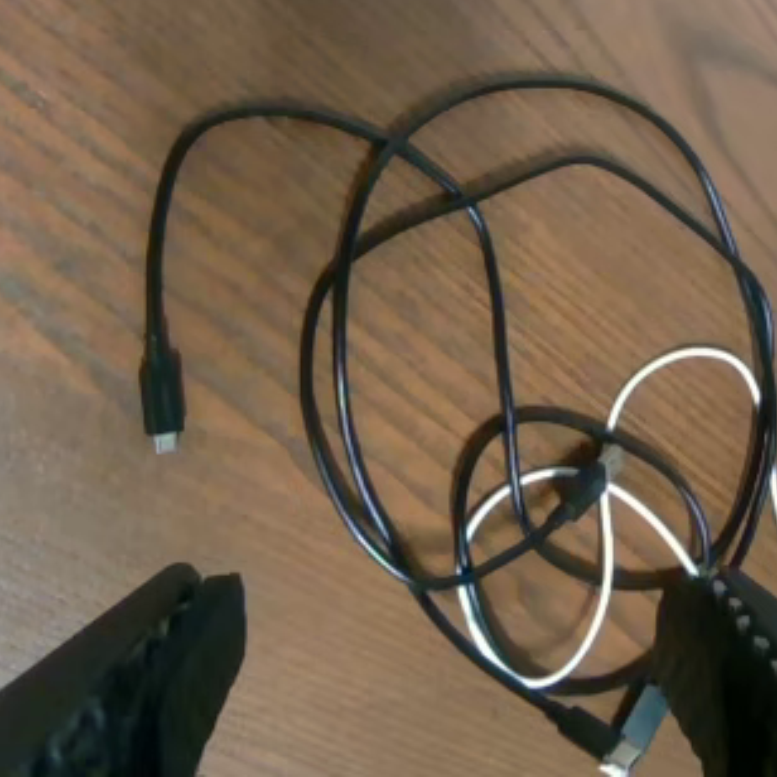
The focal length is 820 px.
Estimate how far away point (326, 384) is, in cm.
28.0
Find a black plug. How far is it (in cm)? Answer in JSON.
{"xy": [160, 362], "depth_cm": 25.0}
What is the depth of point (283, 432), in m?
0.272
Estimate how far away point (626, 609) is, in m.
0.345
